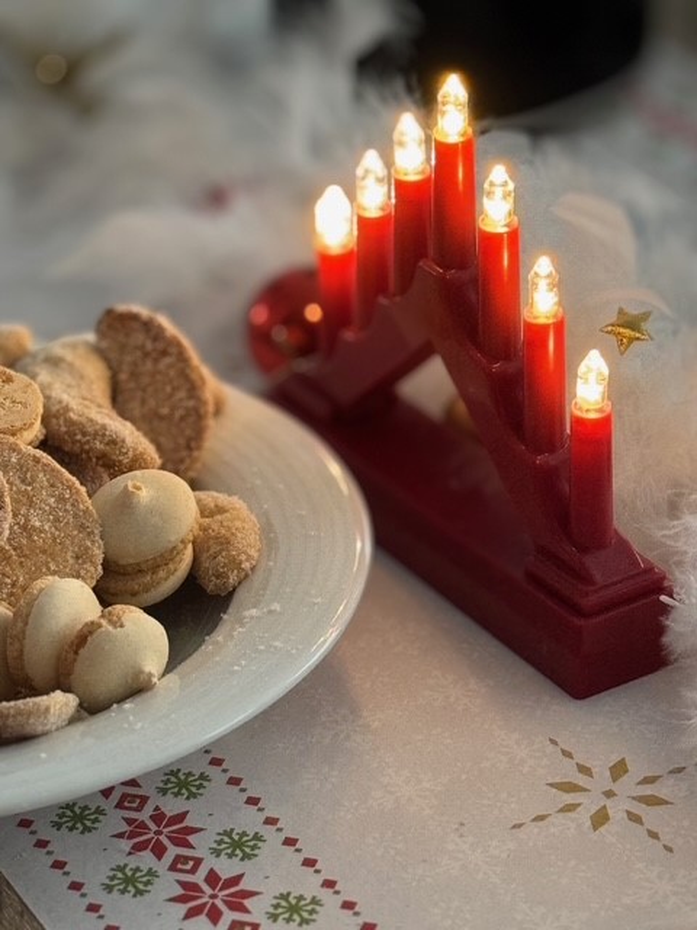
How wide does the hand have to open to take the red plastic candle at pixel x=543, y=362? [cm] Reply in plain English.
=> roughly 1.2cm
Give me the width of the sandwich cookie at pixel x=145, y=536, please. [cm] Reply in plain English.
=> I'd estimate 2.6cm.
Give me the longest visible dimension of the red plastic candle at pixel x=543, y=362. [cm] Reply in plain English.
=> Maybe 5.6cm.
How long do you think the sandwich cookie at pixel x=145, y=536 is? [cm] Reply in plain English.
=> Roughly 3.9cm.
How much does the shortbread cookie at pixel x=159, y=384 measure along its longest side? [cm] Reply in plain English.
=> Around 5.7cm, longest side.
